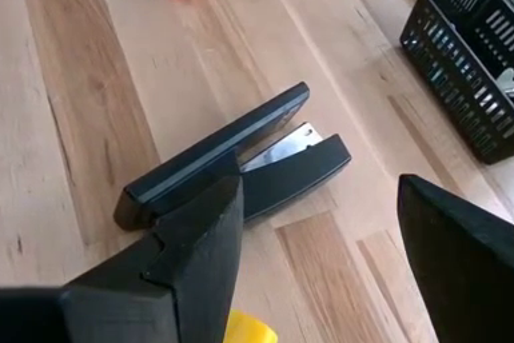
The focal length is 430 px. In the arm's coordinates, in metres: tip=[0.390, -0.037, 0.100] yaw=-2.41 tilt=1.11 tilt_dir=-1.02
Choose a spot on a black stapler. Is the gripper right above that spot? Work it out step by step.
Black stapler: pixel (231, 156)
Where the gripper would land: (223, 320)
Offset right in the image ≈ -0.011 m
Offset up in the image ≈ 0.065 m
Image right, in the arm's axes = (cos(yaw), sin(yaw)) = (cos(-2.41), sin(-2.41)) = (-0.744, -0.668)
Image up, in the arm's axes = (-sin(yaw), cos(yaw)) = (0.668, -0.744)
Move = offset right * image right + offset up * image up = -0.011 * (-0.744, -0.668) + 0.065 * (0.668, -0.744) = (0.052, -0.041) m
Goal = tip + move = (0.390, -0.037) + (0.052, -0.041) = (0.442, -0.078) m
Length of the move = sqrt(0.052^2 + (-0.041)^2) = 0.066 m
Lined up (within 0.02 m)? 0.066 >= 0.02, so no
